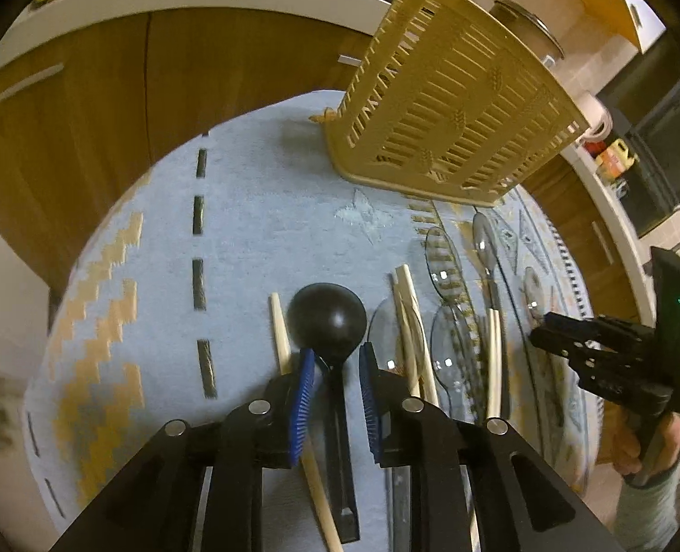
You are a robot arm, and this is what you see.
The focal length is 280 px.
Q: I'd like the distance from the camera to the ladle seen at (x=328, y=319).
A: 12.8 centimeters
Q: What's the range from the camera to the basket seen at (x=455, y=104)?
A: 13.0 centimeters
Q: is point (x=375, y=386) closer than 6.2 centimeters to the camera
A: no
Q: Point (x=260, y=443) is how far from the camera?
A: 6.3 centimeters
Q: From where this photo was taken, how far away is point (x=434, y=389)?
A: 14.0 centimeters
